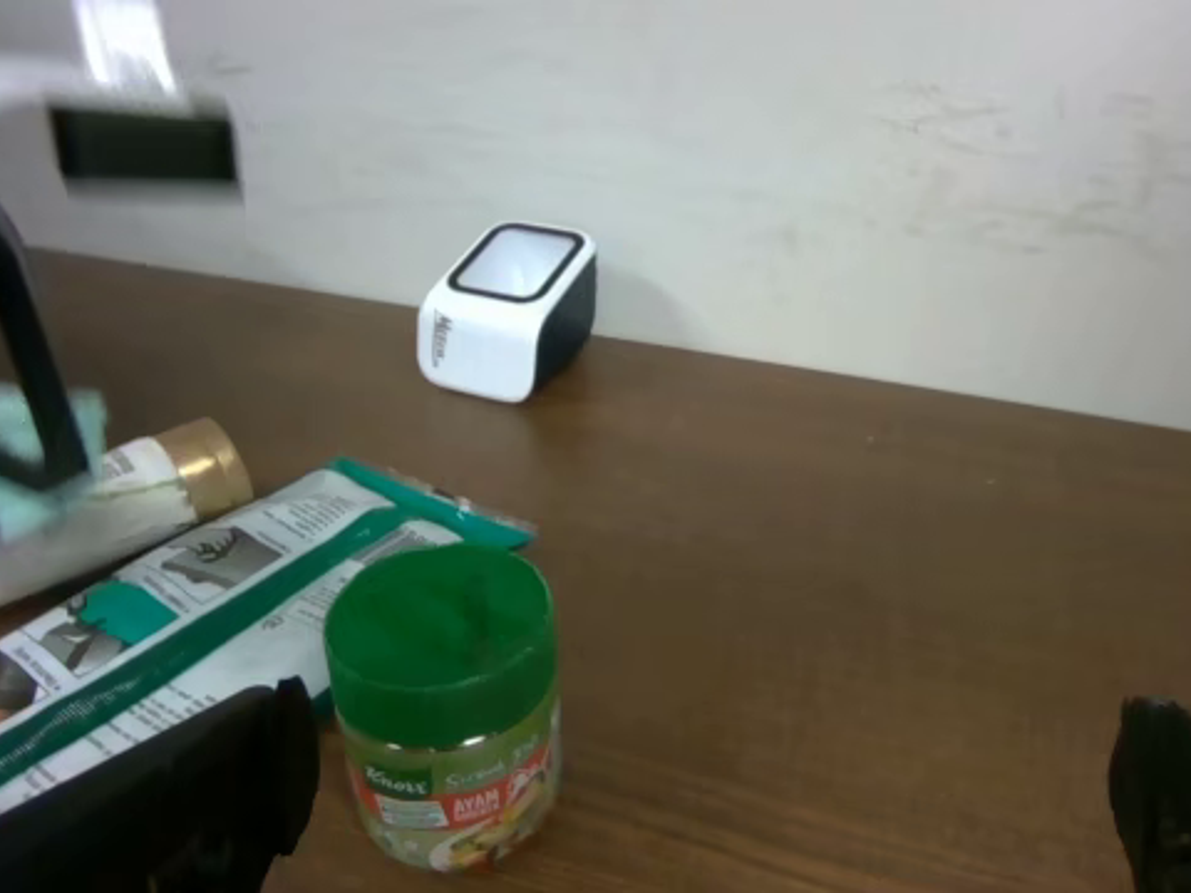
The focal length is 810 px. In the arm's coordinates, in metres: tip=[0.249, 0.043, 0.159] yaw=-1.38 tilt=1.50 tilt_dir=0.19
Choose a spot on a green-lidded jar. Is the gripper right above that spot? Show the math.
Green-lidded jar: pixel (440, 618)
Where the gripper would land: below the picture
Error right in the picture ≈ -0.071 m
Error up in the picture ≈ 0.114 m
Picture right, in the arm's axes = (cos(yaw), sin(yaw)) = (cos(-1.38), sin(-1.38)) = (0.190, -0.982)
Picture up, in the arm's axes = (-sin(yaw), cos(yaw)) = (0.982, 0.190)
Move = error right × picture right + error up × picture up = -0.071 × (0.190, -0.982) + 0.114 × (0.982, 0.190) = (0.098, 0.091) m
Target = tip + move = (0.249, 0.043) + (0.098, 0.091) = (0.347, 0.134) m
Distance to move = √(0.098² + 0.091²) = 0.134 m
Lined up (within 0.02 m)? 0.134 ≥ 0.02, so no
